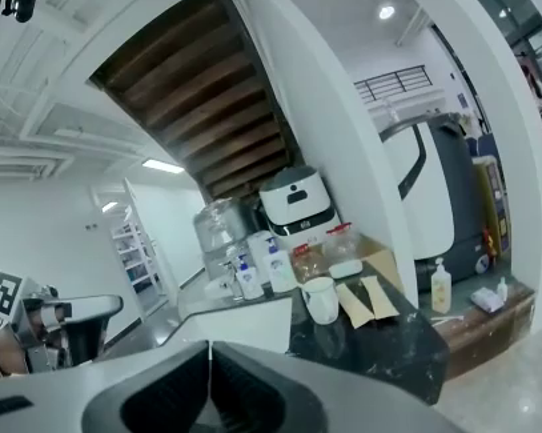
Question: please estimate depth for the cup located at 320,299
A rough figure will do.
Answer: around 0.4 m

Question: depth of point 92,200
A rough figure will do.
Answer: around 2.0 m

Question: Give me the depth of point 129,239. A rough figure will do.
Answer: around 4.6 m

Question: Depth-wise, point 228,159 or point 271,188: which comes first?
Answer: point 271,188

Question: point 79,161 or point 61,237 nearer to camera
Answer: point 61,237

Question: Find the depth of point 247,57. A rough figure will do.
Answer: around 1.6 m

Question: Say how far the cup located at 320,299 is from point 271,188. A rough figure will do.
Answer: around 1.4 m

